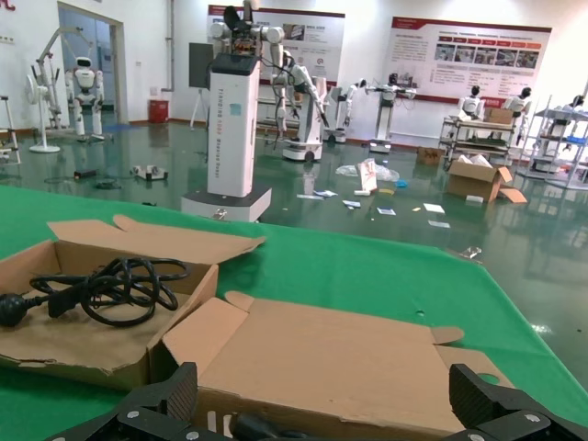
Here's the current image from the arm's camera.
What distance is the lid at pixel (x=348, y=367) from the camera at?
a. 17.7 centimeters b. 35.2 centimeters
b
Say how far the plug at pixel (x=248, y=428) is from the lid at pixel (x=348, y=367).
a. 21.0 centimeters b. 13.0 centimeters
b
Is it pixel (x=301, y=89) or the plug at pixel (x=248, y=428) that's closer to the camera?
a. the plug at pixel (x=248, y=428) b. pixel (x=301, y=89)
a
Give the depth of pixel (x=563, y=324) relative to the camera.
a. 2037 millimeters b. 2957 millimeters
a
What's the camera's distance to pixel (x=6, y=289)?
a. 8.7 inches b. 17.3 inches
b
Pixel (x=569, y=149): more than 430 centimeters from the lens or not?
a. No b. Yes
b
